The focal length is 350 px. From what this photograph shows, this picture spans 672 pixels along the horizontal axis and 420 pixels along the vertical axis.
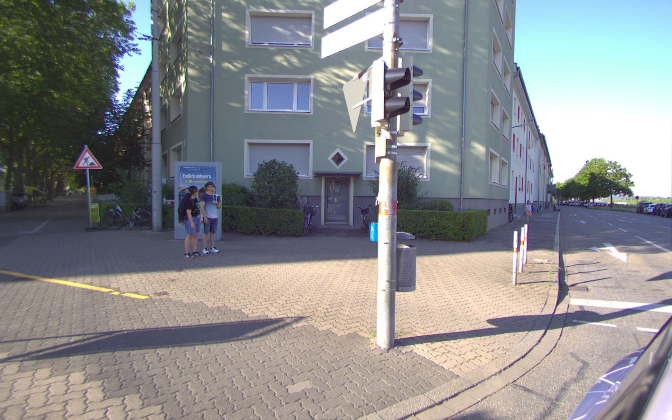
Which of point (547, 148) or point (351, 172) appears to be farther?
point (547, 148)

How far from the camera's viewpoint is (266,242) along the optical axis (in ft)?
35.7

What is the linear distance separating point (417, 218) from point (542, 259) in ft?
14.3

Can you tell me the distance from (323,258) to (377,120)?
523 centimetres

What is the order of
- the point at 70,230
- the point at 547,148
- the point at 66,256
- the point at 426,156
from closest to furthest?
the point at 66,256
the point at 70,230
the point at 426,156
the point at 547,148

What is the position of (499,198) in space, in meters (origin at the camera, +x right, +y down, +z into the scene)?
(9.61, -0.41, 19.92)

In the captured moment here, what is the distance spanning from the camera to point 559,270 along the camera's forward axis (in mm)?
7959

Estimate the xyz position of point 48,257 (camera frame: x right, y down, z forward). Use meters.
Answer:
(-6.23, 1.09, 7.65)

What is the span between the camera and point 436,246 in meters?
11.1

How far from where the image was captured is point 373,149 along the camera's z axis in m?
16.6

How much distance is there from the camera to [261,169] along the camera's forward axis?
43.6 feet

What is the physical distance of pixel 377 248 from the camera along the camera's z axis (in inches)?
406

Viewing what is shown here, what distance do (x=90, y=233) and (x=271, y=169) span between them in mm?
6480

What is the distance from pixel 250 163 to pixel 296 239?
6.35 metres

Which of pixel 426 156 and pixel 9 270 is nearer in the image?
pixel 9 270

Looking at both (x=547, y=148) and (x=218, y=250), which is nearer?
(x=218, y=250)

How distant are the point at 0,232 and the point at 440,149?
17.6 metres

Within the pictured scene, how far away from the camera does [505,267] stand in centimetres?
805

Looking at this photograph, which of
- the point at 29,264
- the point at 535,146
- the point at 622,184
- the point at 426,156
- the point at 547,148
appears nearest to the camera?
the point at 29,264

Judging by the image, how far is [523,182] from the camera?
111ft

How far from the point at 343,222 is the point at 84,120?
17.4m

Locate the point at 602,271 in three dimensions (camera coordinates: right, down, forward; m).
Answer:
(6.41, 1.48, 8.22)

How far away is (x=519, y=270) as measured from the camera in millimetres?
7715
